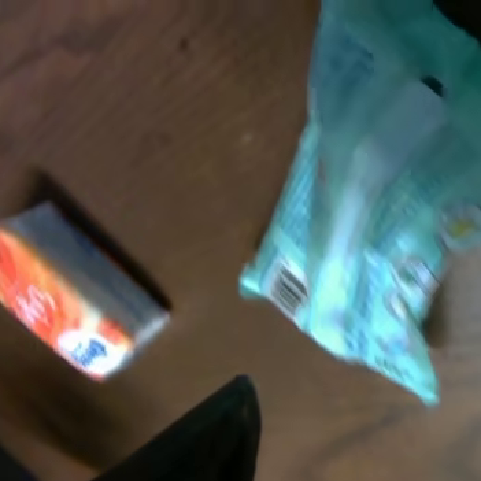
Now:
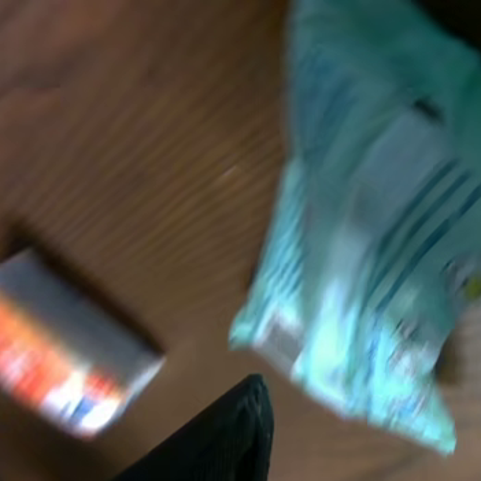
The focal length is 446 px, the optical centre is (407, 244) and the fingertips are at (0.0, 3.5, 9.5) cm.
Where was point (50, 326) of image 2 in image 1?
[67, 273]
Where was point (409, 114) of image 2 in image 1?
[419, 87]
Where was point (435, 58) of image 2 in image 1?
[440, 42]
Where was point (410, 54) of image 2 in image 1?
[420, 36]
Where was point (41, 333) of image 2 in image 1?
[59, 278]
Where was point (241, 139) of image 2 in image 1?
[262, 108]
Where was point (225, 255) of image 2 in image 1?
[236, 216]
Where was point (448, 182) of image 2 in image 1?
[449, 146]
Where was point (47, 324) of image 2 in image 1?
[64, 270]
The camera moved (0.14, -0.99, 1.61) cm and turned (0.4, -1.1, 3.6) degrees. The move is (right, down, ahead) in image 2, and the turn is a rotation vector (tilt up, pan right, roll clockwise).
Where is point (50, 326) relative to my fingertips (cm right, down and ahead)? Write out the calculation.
In image 1: (67, 273)
Lens distortion: small
Corrected for the turn = (67, 273) rotated by (-0.4, 1.1, -3.6) degrees = (83, 296)
Shift in x = 83 - 50 = 33 px
Pixels from centre = 83 - 407 = -324 px
Depth = (focal length * move right - pixels from centre * move ahead) / shift = (446 * 0.14 - (-324) * 1.61) / 33 = (62.44 - (-521.64)) / 33 = 584.08 / 33 = 17.7 cm
Right of the camera ≈ -14.4 cm
Down from the camera ≈ 3.3 cm
Offset = (right, down, depth) - fingertips = (-14.4, 3.3, 17.7) - (0.0, 3.5, 9.5) = (-14.4, -0.2, 8.2) cm
Would the fingertips close on that exact spot? no
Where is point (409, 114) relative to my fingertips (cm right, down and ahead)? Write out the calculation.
In image 1: (419, 87)
Lens distortion: small
Corrected for the turn = (419, 87) rotated by (-0.4, 1.1, -3.6) degrees = (418, 90)
Shift in y = 90 - 114 = -24 px
Pixels from centre = 90 - 244 = -154 px
Depth = (focal length * move down - pixels from centre * move ahead) / shift = (446 * (-0.99) - (-154) * 1.61) / (-24) = (-441.54 - (-247.94)) / (-24) = -193.6 / (-24) = 8.1 cm
Right of the camera = (x - centre x) * depth / focal length = (409 - 407) * 8.1 / 446 = 0.0 cm
Down from the camera = (y - centre y) * depth / focal length = (114 - 244) * 8.1 / 446 = -2.4 cm
Offset = (right, down, depth) - fingertips = (0.0, -2.4, 8.1) - (0.0, 3.5, 9.5) = (0.0, -5.9, -1.4) cm
Would the fingertips close on that exact spot? no
